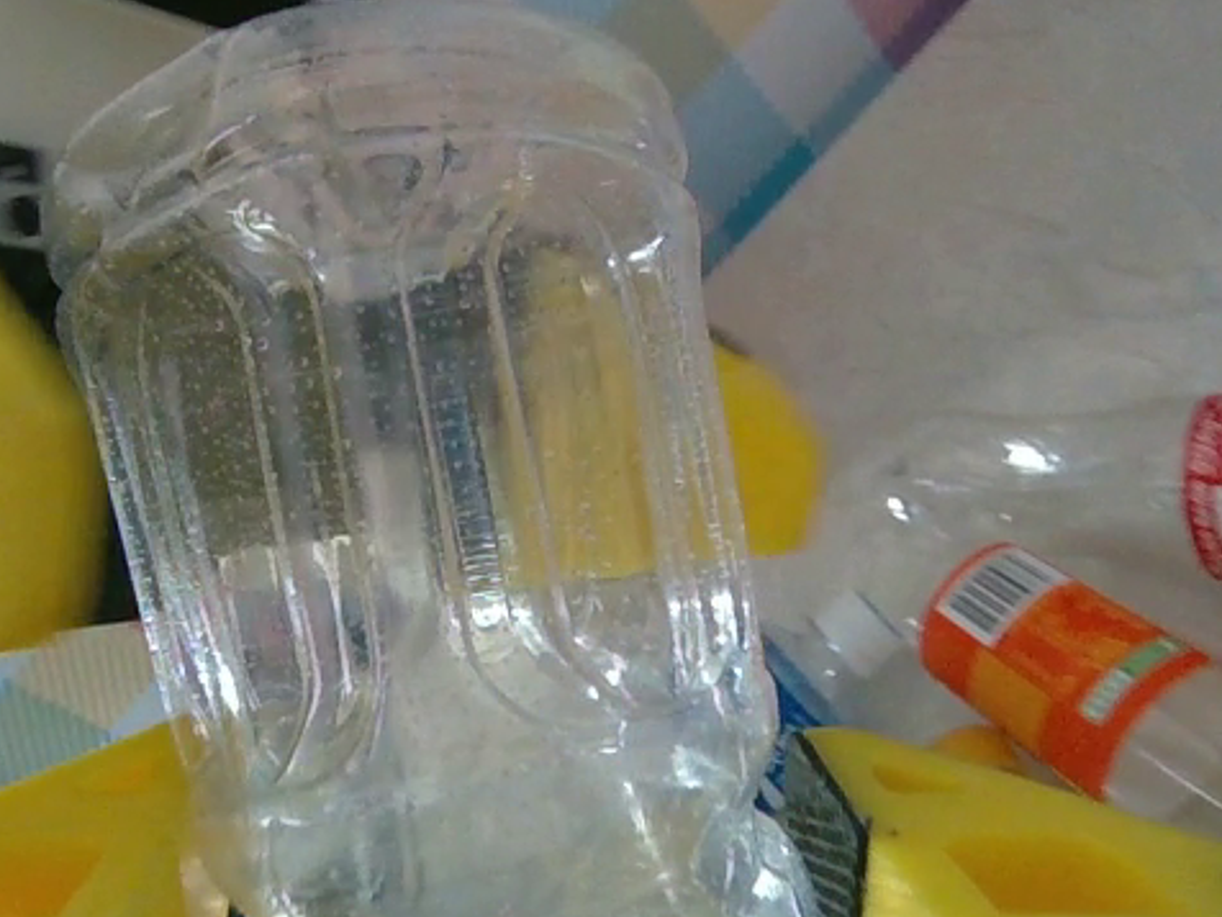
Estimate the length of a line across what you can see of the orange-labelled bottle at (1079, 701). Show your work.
True span ≈ 5.6 cm
Endpoints: (1057, 771), (1112, 600)
Apparent span = √((1112 − 1057)² + (771 − 600)²) = 180 px
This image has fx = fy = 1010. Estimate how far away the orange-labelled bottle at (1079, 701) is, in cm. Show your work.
Distance = focal length × true span / apparent span = 1010 × 5.6 / 180 = 31.4 cm
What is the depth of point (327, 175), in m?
0.072
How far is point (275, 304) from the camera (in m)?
0.073
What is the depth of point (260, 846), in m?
0.077
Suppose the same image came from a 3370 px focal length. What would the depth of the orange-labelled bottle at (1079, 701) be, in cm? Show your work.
Distance = focal length × true span / apparent span = 3370 × 5.6 / 180 = 104.8 cm
